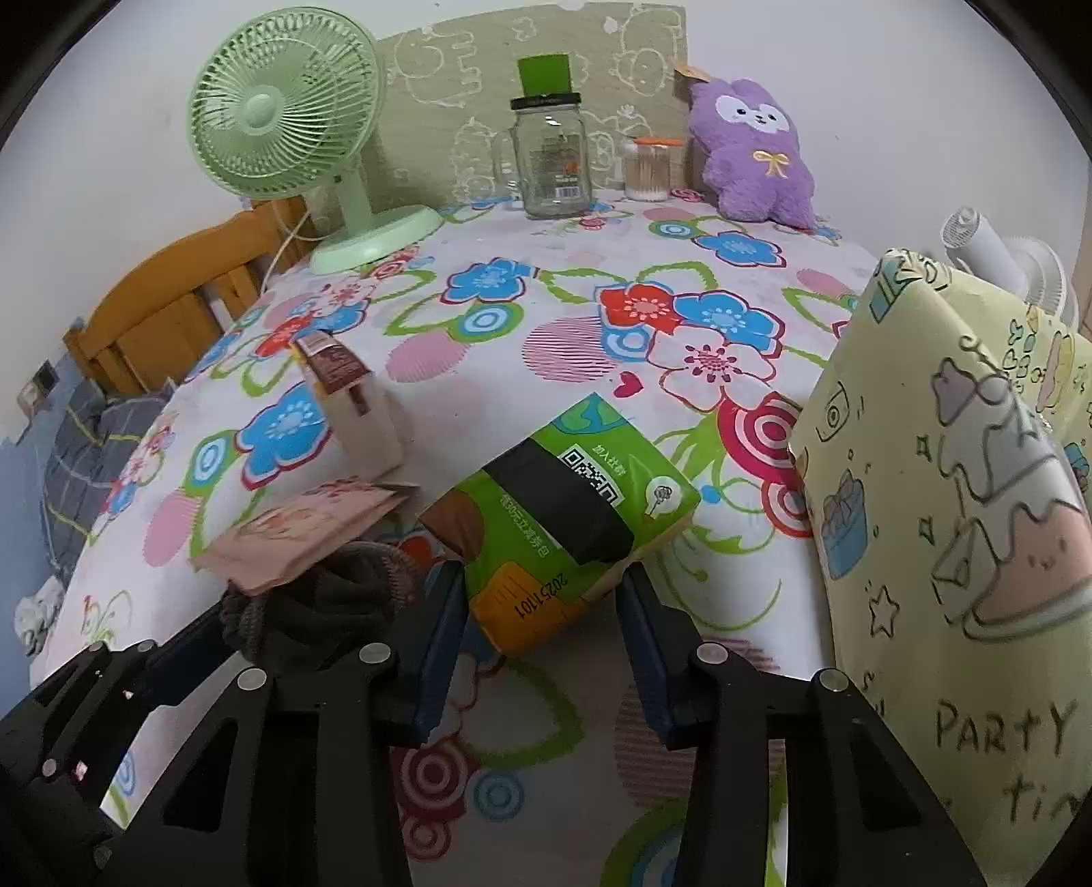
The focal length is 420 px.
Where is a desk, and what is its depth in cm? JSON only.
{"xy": [547, 383], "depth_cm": 20.4}
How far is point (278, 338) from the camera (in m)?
0.301
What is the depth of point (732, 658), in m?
0.072
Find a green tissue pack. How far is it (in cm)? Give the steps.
Position in the image: (567, 519)
Endpoints: (467, 585), (660, 453)
Apparent span = sqrt((660 - 467)^2 + (585 - 453)^2) = 234 px
Physical span: about 6.5 cm
Depth = focal length * physical span / apparent span = 420 * 6.5 / 234 = 11.7 cm
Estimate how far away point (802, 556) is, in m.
0.128
